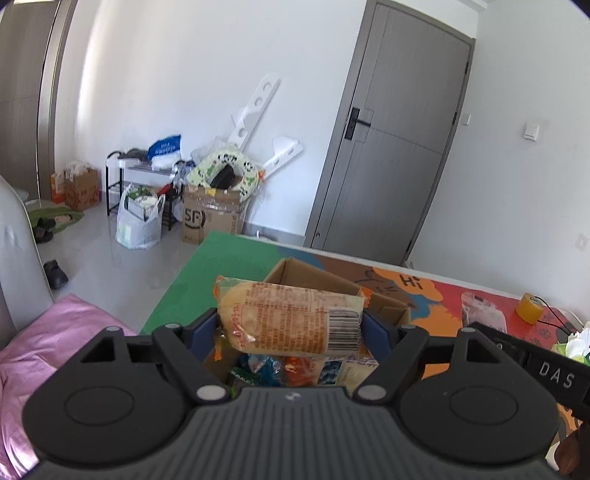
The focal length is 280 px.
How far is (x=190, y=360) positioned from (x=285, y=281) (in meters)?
0.25

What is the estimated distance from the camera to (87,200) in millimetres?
1837

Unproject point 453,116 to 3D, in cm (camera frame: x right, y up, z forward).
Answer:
(117.7, 95.4, 160.1)

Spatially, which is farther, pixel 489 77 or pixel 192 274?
pixel 489 77

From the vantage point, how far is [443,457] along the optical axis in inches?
1.41

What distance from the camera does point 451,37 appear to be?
130.8 cm

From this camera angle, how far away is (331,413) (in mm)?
52

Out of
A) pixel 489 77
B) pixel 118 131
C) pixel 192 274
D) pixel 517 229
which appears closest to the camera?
pixel 192 274

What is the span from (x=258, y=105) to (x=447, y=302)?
1620 mm

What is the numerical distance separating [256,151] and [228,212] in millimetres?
481

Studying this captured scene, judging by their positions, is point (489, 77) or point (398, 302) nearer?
point (398, 302)

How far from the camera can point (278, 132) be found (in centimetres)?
173.7

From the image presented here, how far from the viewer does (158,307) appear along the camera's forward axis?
32.6 centimetres

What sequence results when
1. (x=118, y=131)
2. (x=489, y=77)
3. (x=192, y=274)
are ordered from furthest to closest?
(x=118, y=131) > (x=489, y=77) > (x=192, y=274)

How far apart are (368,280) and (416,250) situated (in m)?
1.70

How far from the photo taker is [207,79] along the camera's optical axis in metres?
1.57

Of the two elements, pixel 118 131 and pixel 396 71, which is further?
pixel 118 131

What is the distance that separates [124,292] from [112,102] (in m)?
1.54

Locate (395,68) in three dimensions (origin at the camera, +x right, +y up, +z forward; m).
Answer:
(0.700, 1.211, 1.489)

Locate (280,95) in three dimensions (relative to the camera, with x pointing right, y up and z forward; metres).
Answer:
(-0.080, 1.002, 1.624)

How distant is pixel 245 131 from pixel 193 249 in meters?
0.85

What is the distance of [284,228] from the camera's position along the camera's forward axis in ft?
6.75

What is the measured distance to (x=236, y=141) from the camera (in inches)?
66.08
